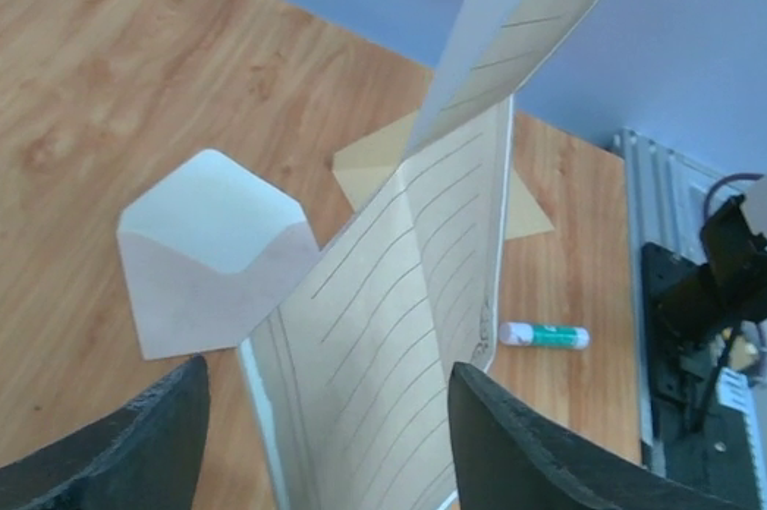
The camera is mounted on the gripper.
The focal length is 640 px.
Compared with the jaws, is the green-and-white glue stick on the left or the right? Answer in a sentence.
To center on the green-and-white glue stick, the arm must translate right.
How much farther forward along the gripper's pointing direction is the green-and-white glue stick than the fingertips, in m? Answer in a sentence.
The remaining forward travel before the fingers are even with the green-and-white glue stick is 0.237 m.
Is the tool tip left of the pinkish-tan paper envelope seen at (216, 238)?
Nope
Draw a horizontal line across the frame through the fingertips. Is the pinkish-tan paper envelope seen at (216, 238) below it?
Nope.
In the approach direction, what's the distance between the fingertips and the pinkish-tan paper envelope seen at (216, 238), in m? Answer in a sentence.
Moving straight along its axis, the tool tip reaches the level of the pinkish-tan paper envelope seen at (216, 238) after 0.278 m.
